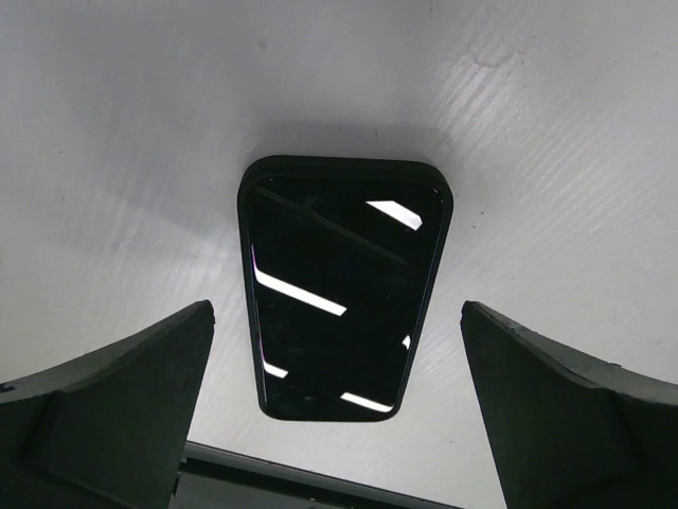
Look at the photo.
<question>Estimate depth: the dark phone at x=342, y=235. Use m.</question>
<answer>~0.154 m</answer>
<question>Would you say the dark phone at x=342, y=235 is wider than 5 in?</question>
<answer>No</answer>
